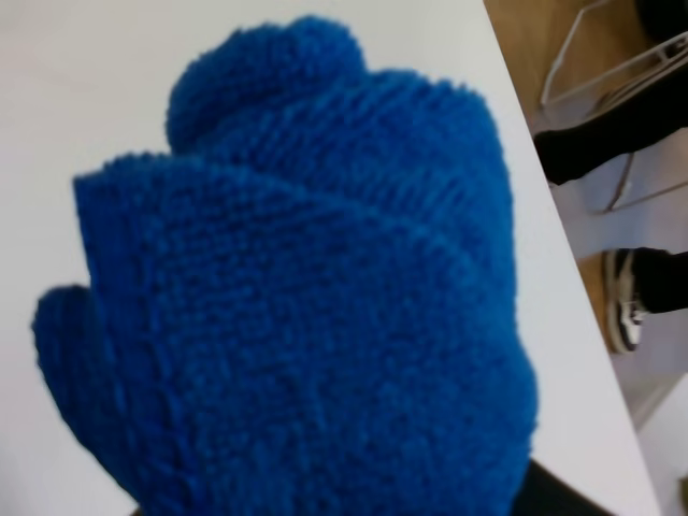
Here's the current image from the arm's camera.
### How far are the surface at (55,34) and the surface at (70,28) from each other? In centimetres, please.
0.6

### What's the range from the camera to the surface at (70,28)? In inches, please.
8.2

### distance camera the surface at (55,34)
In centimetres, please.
20.6

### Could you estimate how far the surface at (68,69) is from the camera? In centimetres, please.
20.8

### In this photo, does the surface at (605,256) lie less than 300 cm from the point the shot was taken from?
yes

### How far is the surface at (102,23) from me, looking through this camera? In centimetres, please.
21.8

